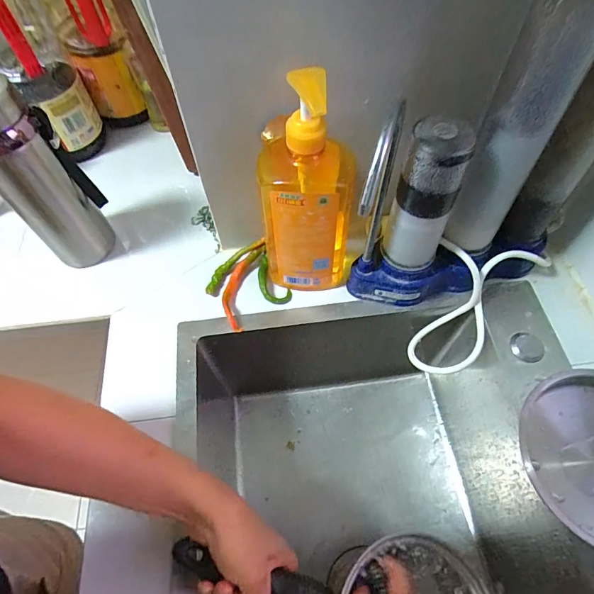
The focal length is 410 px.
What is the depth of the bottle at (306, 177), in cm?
43.7
